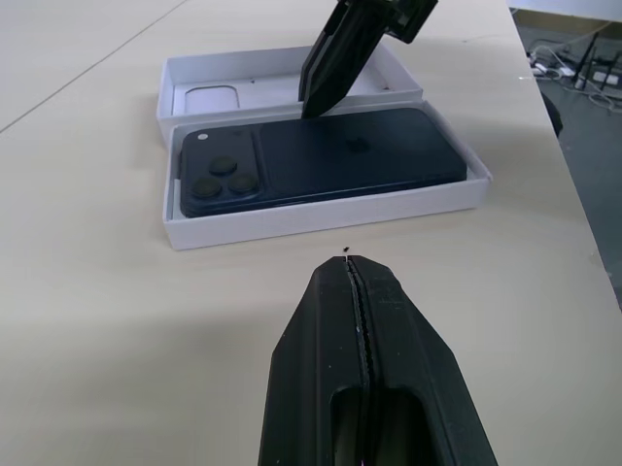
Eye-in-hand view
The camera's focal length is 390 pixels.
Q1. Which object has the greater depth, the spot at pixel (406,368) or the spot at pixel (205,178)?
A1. The spot at pixel (205,178), it's more distant.

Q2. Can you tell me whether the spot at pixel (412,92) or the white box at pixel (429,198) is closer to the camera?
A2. The nearer one is the white box at pixel (429,198).

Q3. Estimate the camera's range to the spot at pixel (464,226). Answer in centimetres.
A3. I'd estimate 19.7 centimeters.

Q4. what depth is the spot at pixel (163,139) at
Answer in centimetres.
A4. Looks like 25.3 centimeters.

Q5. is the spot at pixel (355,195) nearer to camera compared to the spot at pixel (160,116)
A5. Yes.

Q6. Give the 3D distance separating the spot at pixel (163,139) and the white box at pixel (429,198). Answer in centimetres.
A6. Looks like 17.3 centimeters.

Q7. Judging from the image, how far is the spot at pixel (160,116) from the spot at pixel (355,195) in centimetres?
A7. Approximately 13.2 centimeters.

